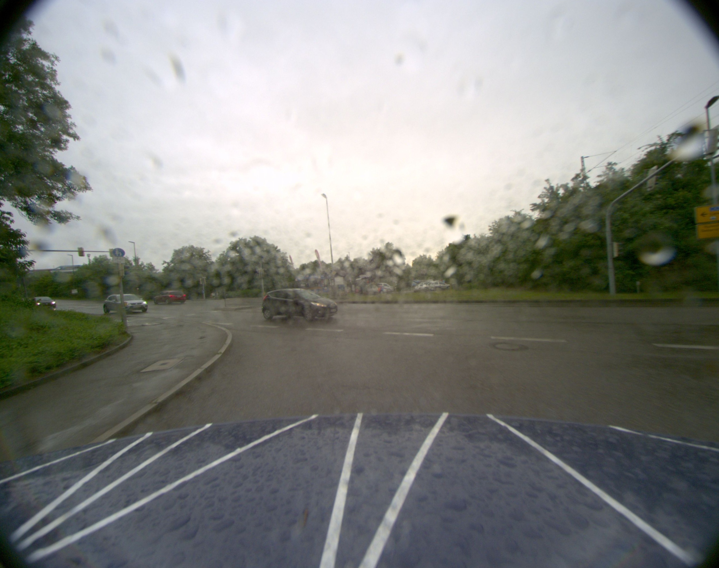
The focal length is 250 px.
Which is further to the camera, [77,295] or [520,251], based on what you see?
[77,295]

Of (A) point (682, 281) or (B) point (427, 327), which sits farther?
(A) point (682, 281)

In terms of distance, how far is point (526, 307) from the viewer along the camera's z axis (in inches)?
608

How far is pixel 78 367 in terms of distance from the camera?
545 centimetres

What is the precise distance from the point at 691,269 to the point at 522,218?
28710 millimetres

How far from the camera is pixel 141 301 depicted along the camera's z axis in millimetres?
20394

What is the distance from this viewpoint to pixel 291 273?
73687mm

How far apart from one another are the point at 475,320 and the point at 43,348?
12.7 m

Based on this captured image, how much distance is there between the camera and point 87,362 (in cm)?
579

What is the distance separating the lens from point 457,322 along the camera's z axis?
10024 mm

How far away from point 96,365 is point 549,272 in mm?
24100

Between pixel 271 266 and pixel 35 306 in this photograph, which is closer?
pixel 35 306

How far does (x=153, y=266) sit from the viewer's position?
48.0 m

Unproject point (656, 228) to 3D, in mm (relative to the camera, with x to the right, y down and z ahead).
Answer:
(18670, -3674, 15939)

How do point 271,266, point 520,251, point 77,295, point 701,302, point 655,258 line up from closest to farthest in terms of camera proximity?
point 701,302 < point 655,258 < point 520,251 < point 271,266 < point 77,295

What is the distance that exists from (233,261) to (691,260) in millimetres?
58271

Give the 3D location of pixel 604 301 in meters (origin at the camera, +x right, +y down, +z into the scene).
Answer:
(13.88, 0.82, 14.37)

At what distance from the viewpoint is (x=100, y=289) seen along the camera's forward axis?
179 ft

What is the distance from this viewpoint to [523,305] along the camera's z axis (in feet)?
51.1

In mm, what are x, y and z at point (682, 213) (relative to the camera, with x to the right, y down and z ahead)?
(21232, -4850, 16659)

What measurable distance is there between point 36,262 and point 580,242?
34.0 metres

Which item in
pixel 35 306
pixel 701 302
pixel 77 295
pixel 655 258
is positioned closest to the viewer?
pixel 35 306

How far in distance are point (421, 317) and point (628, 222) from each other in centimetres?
1579
